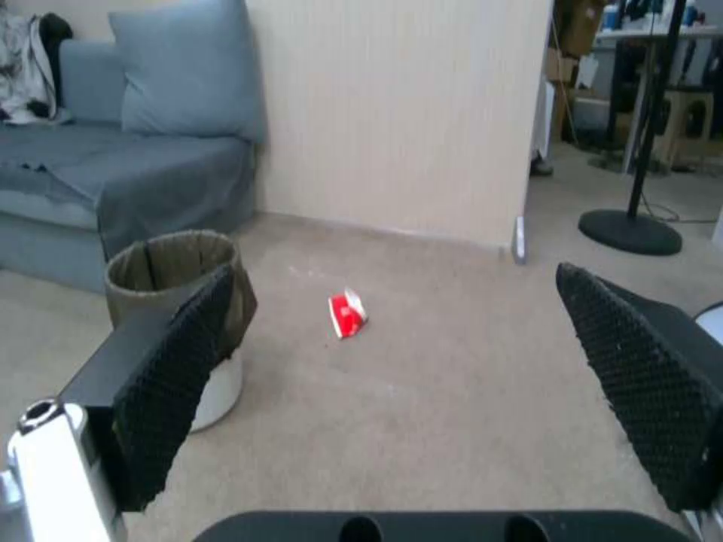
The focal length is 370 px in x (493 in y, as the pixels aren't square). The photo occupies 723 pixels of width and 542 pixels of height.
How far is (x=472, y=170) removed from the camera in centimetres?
153.2

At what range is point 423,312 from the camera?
45.60 inches

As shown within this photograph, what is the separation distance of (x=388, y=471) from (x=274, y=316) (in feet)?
1.829

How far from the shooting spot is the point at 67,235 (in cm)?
116.7

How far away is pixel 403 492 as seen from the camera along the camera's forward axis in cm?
66.2

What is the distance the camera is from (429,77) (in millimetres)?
1466

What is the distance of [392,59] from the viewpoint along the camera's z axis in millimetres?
1484

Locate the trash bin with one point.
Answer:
(141, 302)

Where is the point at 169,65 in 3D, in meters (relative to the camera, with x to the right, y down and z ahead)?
(-0.842, -0.674, 1.596)

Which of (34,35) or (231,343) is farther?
(34,35)

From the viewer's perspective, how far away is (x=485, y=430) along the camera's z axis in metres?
0.783

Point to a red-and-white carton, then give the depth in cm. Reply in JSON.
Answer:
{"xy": [346, 314], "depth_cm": 110.0}

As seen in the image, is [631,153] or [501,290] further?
[631,153]

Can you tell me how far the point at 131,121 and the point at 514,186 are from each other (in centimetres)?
171.0

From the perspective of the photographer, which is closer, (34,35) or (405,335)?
(405,335)

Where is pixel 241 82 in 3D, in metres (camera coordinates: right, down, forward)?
(-0.531, -0.622, 1.608)

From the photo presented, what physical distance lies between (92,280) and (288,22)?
1.062 m

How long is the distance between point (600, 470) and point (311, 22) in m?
1.510

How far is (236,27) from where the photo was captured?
1545 millimetres
